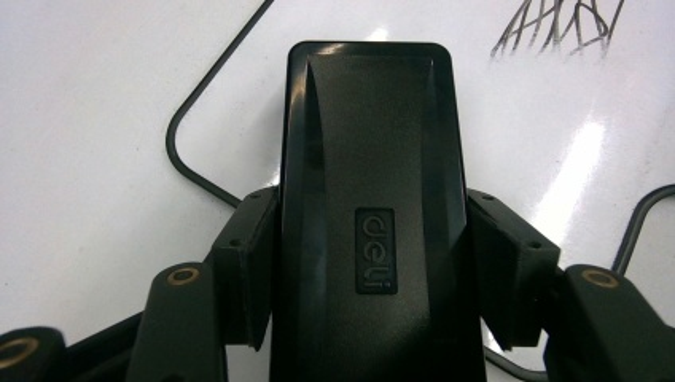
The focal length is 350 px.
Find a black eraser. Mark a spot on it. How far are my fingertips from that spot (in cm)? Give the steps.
Where the fingertips would meet: pixel (368, 210), depth ≈ 11.2 cm
Black eraser: pixel (366, 215), depth ≈ 7.8 cm
Ahead = object depth - fingertip depth = 7.8 - 11.2 = -3.4 cm
Right of the fingertips ≈ -0.4 cm
Down from the fingertips ≈ -0.1 cm
Total distance = √(ahead² + right² + down²) = √((-3.4)² + (-0.4)² + (-0.1)²) = 3.4 cm
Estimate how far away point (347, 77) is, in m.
0.089
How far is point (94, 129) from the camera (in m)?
0.138
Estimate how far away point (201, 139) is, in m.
0.131
